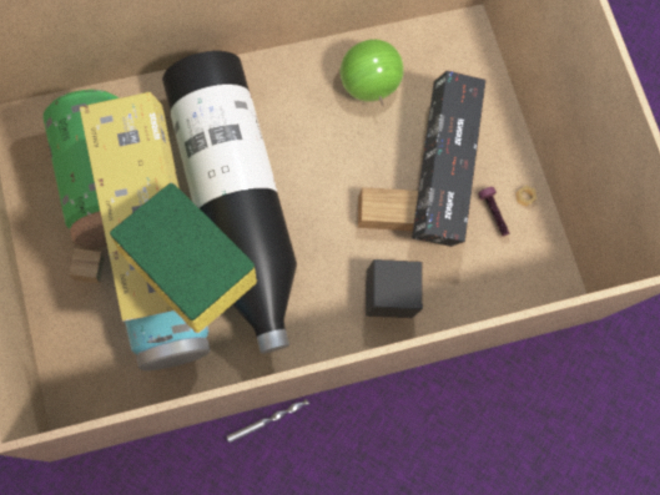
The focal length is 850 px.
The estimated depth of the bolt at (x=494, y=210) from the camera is ninety-five centimetres.
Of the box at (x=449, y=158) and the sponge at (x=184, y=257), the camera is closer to the sponge.
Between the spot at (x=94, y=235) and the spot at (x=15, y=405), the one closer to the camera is the spot at (x=15, y=405).
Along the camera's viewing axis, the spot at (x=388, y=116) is ninety-eight centimetres out.
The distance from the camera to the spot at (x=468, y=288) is ninety-four centimetres.
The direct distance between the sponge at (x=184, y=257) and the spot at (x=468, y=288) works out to thirty-six centimetres.
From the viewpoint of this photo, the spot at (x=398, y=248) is ninety-four centimetres away.
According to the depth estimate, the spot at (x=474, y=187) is ninety-seven centimetres from the camera.
